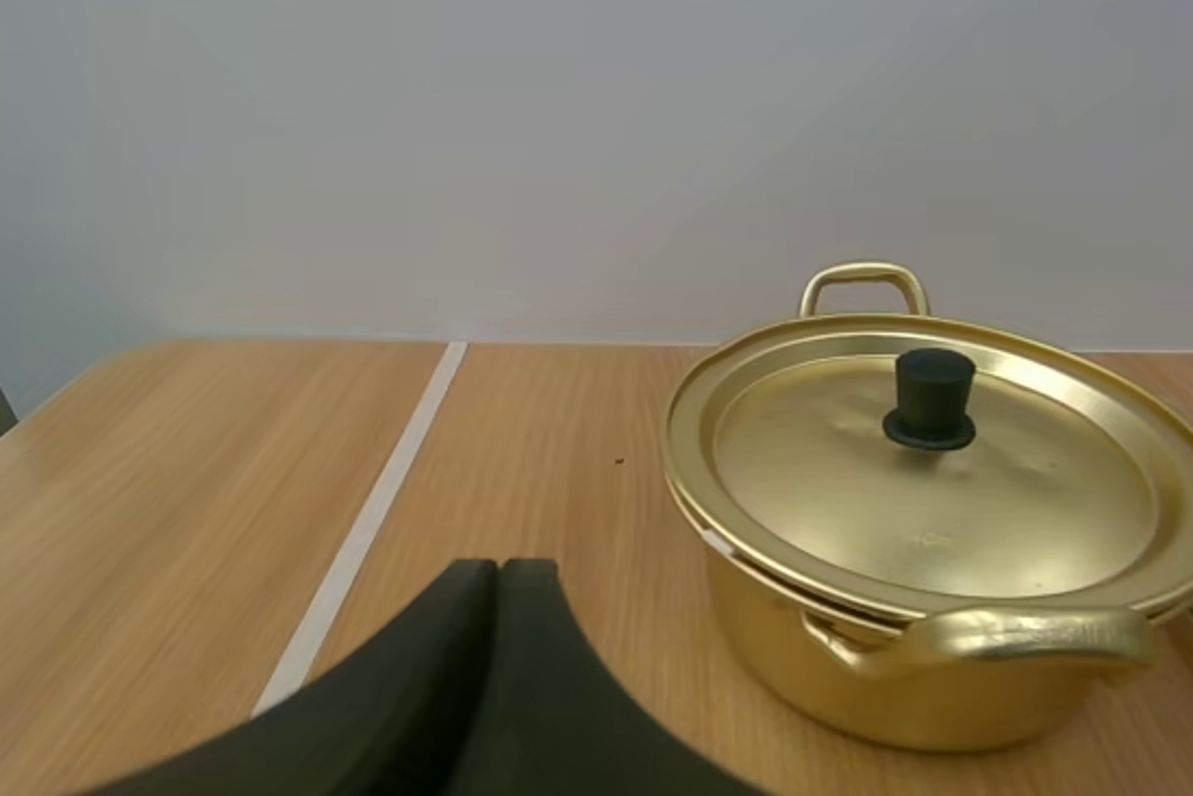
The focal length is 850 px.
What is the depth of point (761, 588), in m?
0.234
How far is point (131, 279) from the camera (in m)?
0.510
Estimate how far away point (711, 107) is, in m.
0.418
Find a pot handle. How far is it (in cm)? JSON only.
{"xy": [1102, 640], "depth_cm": 18.9}
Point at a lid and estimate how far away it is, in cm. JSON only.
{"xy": [913, 466], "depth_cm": 25.2}
